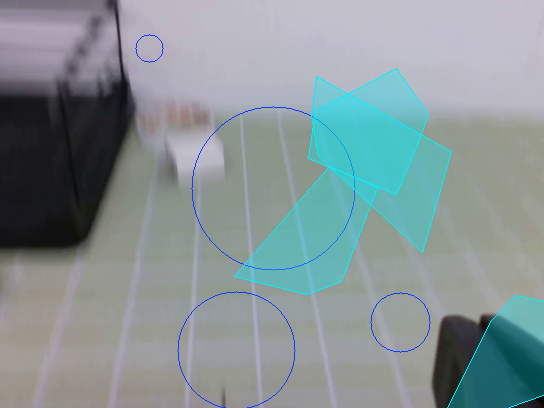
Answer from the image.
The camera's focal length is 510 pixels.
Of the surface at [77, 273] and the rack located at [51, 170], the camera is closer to the surface at [77, 273].
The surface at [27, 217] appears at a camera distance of 44.2 cm.
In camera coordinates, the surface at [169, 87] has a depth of 69.4 cm.
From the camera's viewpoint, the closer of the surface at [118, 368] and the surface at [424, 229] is the surface at [118, 368].
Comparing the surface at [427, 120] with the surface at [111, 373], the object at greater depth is the surface at [427, 120].
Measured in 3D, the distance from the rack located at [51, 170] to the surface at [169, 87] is 22.5 cm.
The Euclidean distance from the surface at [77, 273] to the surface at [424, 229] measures 33.3 cm.
